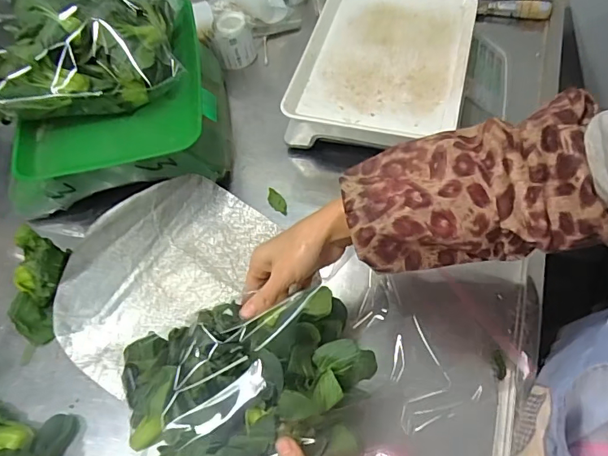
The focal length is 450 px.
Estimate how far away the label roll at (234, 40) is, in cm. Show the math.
Endpoints: (225, 9), (241, 70)
Physical span ≈ 10.0 cm
Span in pixels = √((241 − 225)² + (70 − 9)²) = 63 px
Distance = focal length × physical span ÷ span in pixels = 450 × 10.0 ÷ 63 = 71.4 cm
